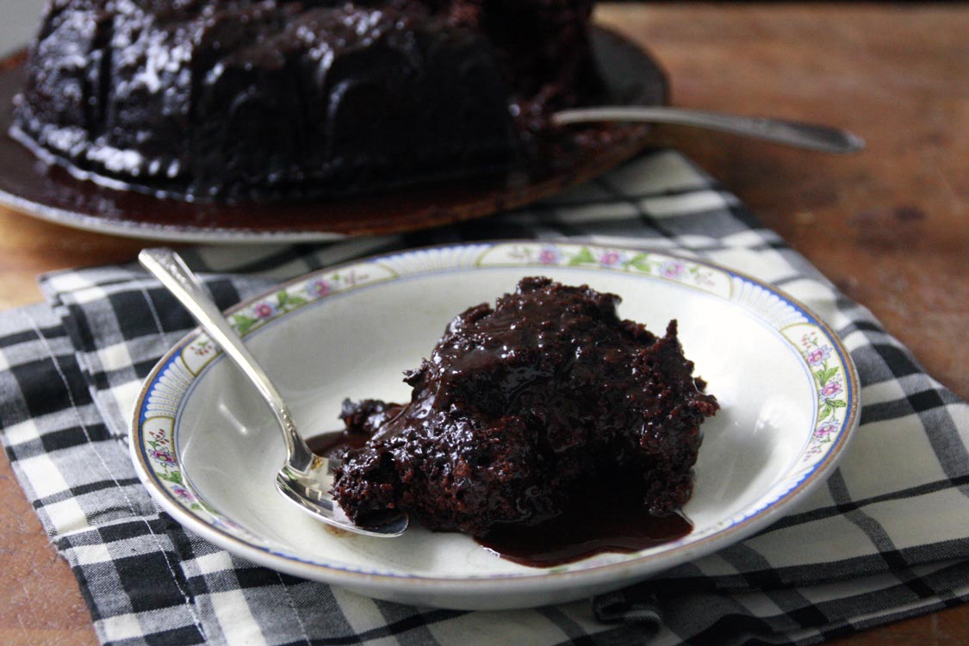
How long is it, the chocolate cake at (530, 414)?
I'd put the chocolate cake at (530, 414) at 9.4 cm.
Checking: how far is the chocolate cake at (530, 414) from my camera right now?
Around 39.5 cm.
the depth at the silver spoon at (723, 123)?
About 61.5 cm.
